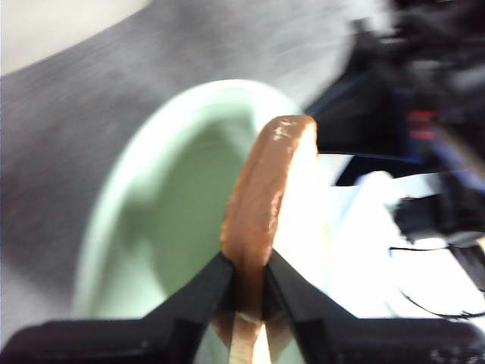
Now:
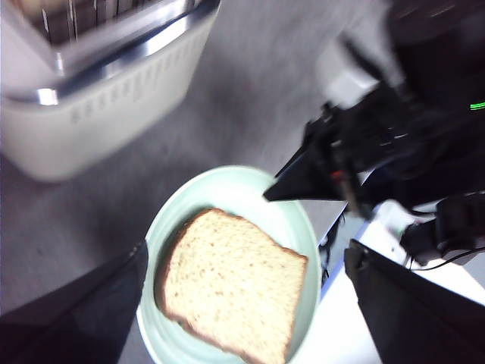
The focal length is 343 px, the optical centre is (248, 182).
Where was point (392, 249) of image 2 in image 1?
[383, 227]
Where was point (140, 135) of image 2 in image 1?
[81, 50]
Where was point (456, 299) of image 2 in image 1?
on the gripper
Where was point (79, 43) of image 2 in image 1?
out of view
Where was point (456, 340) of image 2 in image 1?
on the gripper
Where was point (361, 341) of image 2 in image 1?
hidden
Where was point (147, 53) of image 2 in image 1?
out of view
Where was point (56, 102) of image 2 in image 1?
out of view
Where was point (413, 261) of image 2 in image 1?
[402, 240]
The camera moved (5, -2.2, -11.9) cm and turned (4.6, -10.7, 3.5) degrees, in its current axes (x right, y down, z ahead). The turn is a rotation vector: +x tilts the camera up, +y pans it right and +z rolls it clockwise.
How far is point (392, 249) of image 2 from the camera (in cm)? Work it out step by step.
In image 1: (383, 227)
Lens distortion: small
Without the rotation = (383, 227) rotated by (-4.6, 10.7, -3.5) degrees = (470, 250)
Shift in x = 470 - 392 = 78 px
Pixels from centre = 470 - 248 = 222 px
Depth = (focal length · move right - pixels from centre · move ahead) / shift = (343 · 5 - 222 · (-11.9)) / 78 = (1715 - (-2641.8)) / 78 = 4356.8 / 78 = 55.9 cm
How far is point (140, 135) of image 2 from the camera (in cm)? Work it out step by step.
In image 1: (81, 50)
Lens distortion: small
Without the rotation = (81, 50) rotated by (-4.6, 10.7, -3.5) degrees = (151, 96)
Shift in y = 96 - 135 = -39 px
Pixels from centre = 96 - 182 = -86 px
Depth = (focal length · move down - pixels from centre · move ahead) / shift = (343 · (-2.2) - (-86) · (-11.9)) / (-39) = (-754.6 - 1023.4) / (-39) = -1778 / (-39) = 45.6 cm
